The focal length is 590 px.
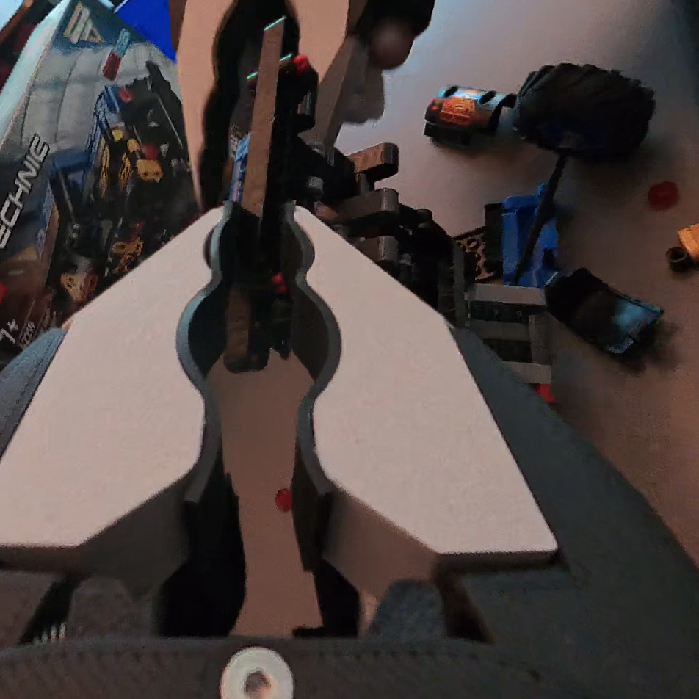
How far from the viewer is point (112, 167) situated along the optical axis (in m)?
0.37

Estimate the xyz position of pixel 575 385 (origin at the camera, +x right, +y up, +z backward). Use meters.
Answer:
(0.090, -0.012, -0.268)

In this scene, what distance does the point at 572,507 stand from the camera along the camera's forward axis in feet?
0.25

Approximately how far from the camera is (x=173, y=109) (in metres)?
0.42

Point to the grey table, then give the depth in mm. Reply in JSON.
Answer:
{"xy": [511, 0], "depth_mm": 374}

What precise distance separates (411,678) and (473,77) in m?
0.38

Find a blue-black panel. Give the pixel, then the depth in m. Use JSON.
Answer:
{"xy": [603, 312], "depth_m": 0.266}

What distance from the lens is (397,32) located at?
214 millimetres

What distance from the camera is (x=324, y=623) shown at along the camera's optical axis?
0.29 meters

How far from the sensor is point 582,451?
0.270 feet

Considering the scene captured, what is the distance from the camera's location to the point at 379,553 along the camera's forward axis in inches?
2.80

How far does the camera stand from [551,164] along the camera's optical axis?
314mm

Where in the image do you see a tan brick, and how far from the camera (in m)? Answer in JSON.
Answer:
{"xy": [695, 245], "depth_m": 0.251}

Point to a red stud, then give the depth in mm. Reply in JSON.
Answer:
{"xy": [661, 195], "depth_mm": 270}

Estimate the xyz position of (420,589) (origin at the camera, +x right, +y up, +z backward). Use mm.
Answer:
(6, -23, -64)
